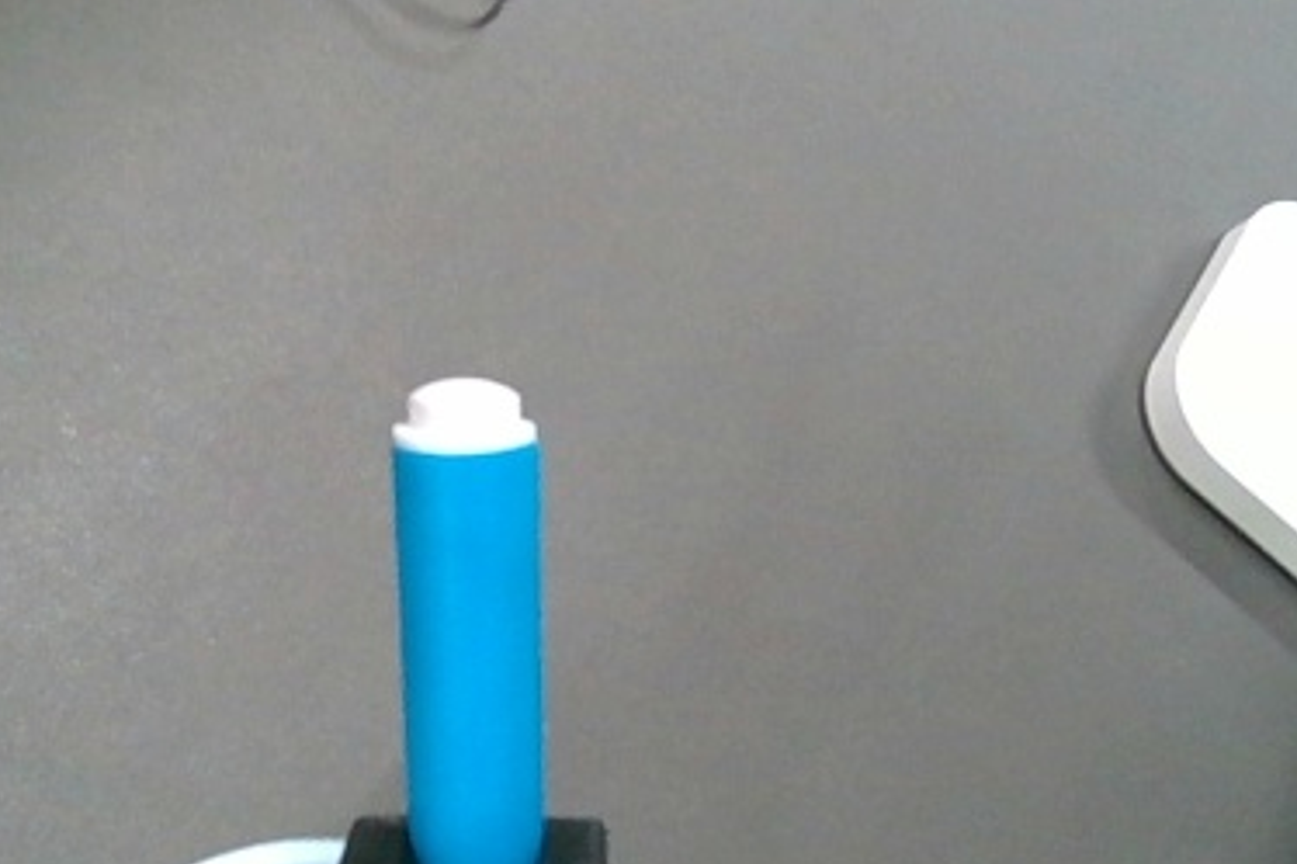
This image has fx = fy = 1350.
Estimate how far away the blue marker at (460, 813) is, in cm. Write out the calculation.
True size ≈ 1.4 cm
Edge pixels: (410, 813), (542, 813)
Apparent size = 542 − 410 = 132 px
Distance = focal length × true size / apparent size = 1350 × 1.4 / 132 = 14.3 cm
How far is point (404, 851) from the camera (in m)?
0.15
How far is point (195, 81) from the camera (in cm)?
33.9
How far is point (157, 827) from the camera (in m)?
0.27
